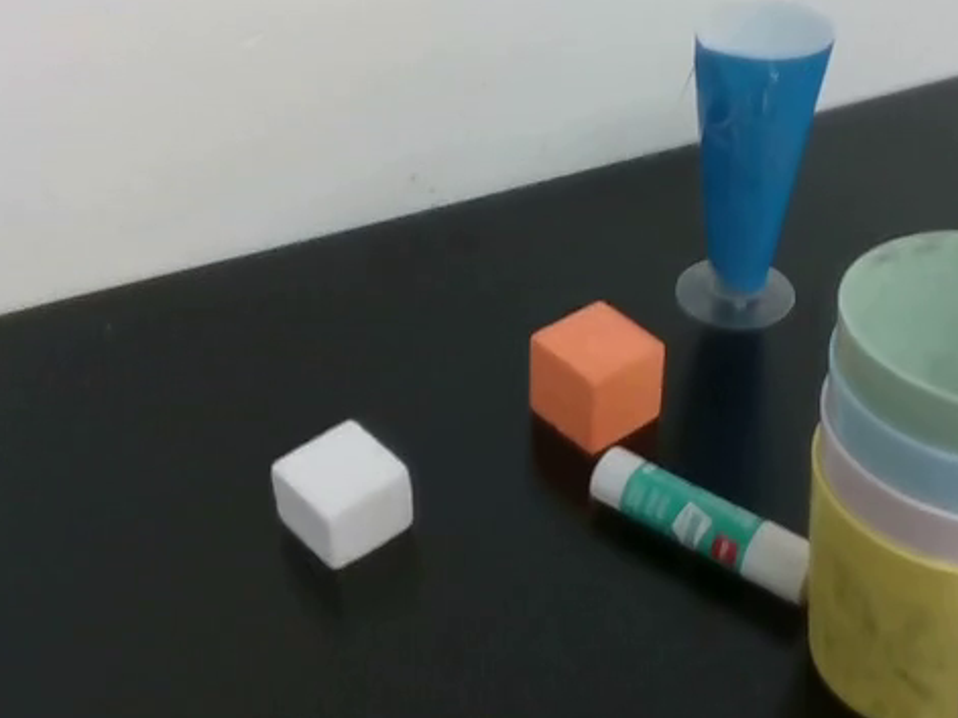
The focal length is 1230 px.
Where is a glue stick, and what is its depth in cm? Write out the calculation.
Pixel: (700, 525)
Endpoints: (690, 548), (716, 495)
Size in pixels = sqrt((716 - 690)**2 + (548 - 495)**2) = 59 px
Real size ~ 2.0 cm
Distance = focal length * real size / size in pixels = 1230 * 2.0 / 59 = 41.7 cm
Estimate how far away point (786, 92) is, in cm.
46.9
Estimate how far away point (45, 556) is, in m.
0.421
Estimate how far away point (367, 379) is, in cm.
50.5
